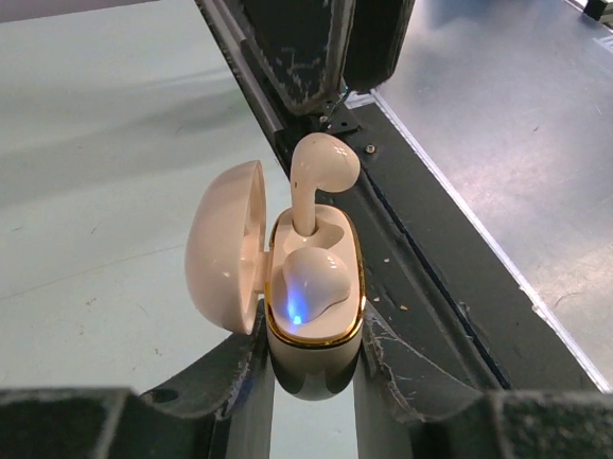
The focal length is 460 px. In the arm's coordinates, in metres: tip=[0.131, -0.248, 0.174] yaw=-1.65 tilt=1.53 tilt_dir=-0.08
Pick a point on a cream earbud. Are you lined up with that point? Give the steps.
Cream earbud: pixel (325, 159)
Going straight down, the gripper lands at: (318, 313)
Gap right in the image ≈ 0.001 m
Gap up in the image ≈ 0.016 m
Image right, in the arm's axes = (cos(yaw), sin(yaw)) = (cos(-1.65), sin(-1.65)) = (-0.079, -0.997)
Image up, in the arm's axes = (-sin(yaw), cos(yaw)) = (0.997, -0.079)
Move = gap right × image right + gap up × image up = 0.001 × (-0.079, -0.997) + 0.016 × (0.997, -0.079) = (0.016, -0.002) m
New position = tip + move = (0.131, -0.248) + (0.016, -0.002) = (0.147, -0.250) m
Length of the move = √(0.016² + (-0.002)²) = 0.016 m
Lined up (within 0.02 m)? 0.016 < 0.02, so yes
